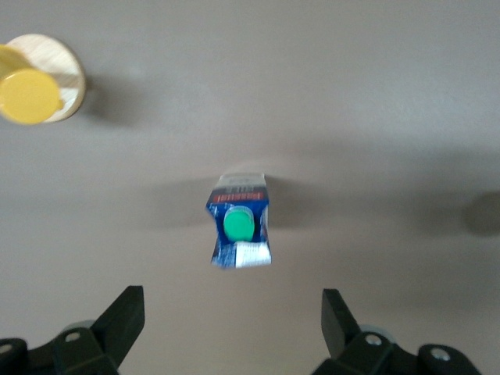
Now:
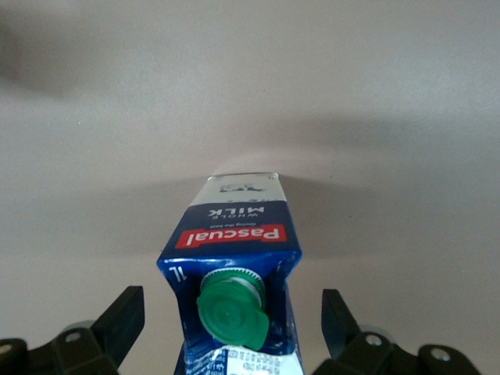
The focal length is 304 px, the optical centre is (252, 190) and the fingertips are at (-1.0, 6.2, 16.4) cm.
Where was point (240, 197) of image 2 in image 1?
[241, 183]
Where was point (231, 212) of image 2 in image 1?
[237, 189]
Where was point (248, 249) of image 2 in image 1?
[246, 201]
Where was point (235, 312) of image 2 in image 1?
[240, 224]
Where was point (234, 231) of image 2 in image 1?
[239, 196]
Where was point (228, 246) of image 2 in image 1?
[236, 200]
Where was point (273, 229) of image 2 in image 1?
[257, 194]
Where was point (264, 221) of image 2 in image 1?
[253, 192]
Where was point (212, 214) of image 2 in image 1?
[227, 190]
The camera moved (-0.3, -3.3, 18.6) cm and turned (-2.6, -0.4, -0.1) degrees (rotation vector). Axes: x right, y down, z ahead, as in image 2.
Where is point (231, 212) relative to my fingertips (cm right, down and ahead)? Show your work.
Match in image 1: (237, 189)
Lens distortion: small
Without the rotation = (237, 189) rotated by (2.6, 0.4, 0.1) degrees = (239, 175)
Shift in y = 175 - 212 = -37 px
Pixels from centre = 175 - 190 = -15 px
Depth = (focal length × move down - pixels from centre × move ahead) / shift = (304 × (-3.3) - (-15) × 18.6) / (-37) = (-1003.2 - (-279)) / (-37) = -724.2 / (-37) = 19.6 cm
Right of the camera = (x - centre x) × depth / focal length = (231 - 252) × 19.6 / 304 = -1.4 cm
Down from the camera = (y - centre y) × depth / focal length = (212 - 190) × 19.6 / 304 = 1.4 cm
From the fingertips = (right, down, depth) - fingertips = (-1.4, 1.4, 19.6) - (-1.0, 6.2, 16.4) = (-0.4, -4.8, 3.2) cm
Would the fingertips close on that exact spot? no
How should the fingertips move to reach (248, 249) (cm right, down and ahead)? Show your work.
Match in image 1: (246, 201)
Lens distortion: small
Without the rotation = (246, 201) rotated by (2.6, 0.4, 0.1) degrees = (248, 187)
Shift in y = 187 - 249 = -62 px
Pixels from centre = 187 - 190 = -3 px
Depth = (focal length × move down - pixels from centre × move ahead) / shift = (304 × (-3.3) - (-3) × 18.6) / (-62) = (-1003.2 - (-55.8)) / (-62) = -947.4 / (-62) = 15.3 cm
Right of the camera = (x - centre x) × depth / focal length = (248 - 252) × 15.3 / 304 = -0.2 cm
Down from the camera = (y - centre y) × depth / focal length = (249 - 190) × 15.3 / 304 = 3.0 cm
From the fingertips = (right, down, depth) - fingertips = (-0.2, 3.0, 15.3) - (-1.0, 6.2, 16.4) = (0.8, -3.2, -1.1) cm
Would the fingertips close on that exact spot? no
